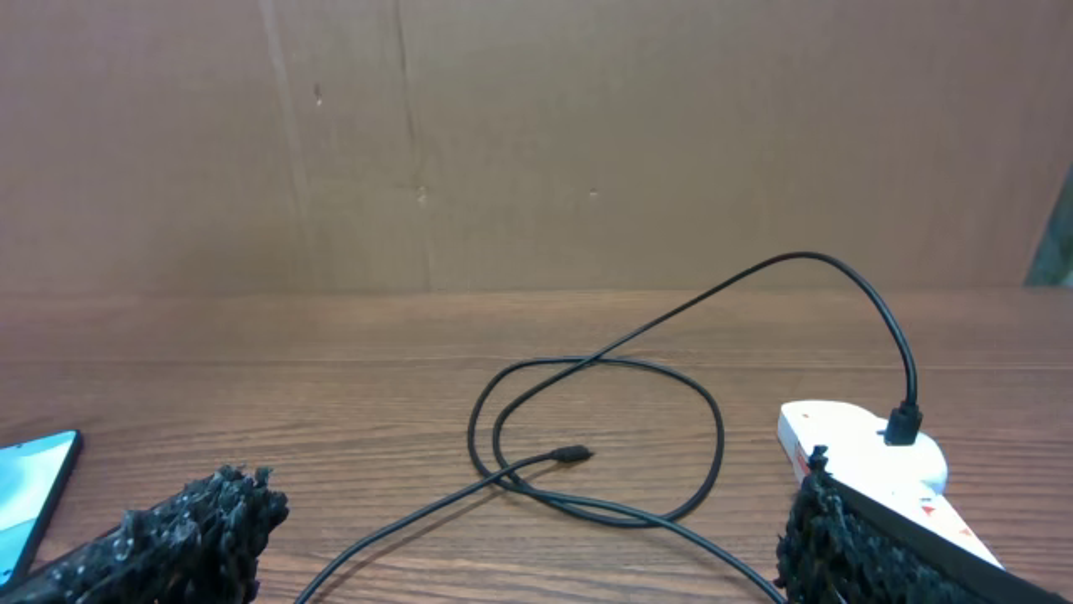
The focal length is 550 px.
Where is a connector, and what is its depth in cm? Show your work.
Position in the image: (902, 426)
Edges: (896, 446), (910, 406)
Span in pixels = √((910 - 896)² + (446 - 406)²) = 42 px
Actual span ≈ 2.3 cm
Distance = focal length · actual span / span in pixels = 550 · 2.3 / 42 = 30.1 cm
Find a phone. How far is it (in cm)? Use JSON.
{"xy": [39, 460], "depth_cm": 38.8}
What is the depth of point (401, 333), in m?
0.56
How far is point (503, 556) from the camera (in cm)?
30.7
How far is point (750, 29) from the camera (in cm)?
51.8
